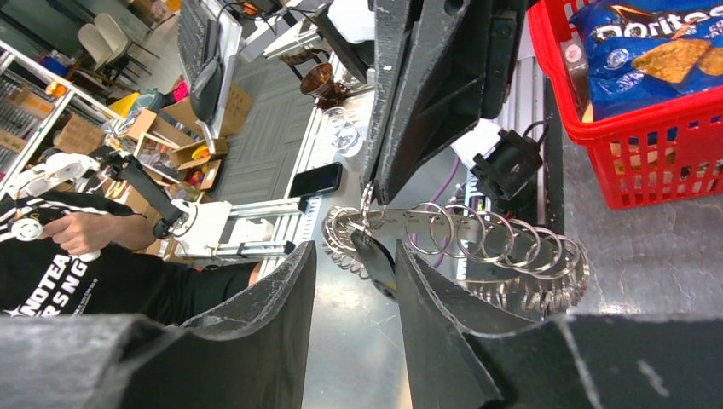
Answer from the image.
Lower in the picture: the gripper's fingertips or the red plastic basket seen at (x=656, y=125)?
The gripper's fingertips.

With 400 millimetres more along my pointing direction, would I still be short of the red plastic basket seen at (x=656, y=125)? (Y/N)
N

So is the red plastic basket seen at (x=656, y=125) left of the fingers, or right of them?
Right.

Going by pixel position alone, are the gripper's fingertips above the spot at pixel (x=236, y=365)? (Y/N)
Y.

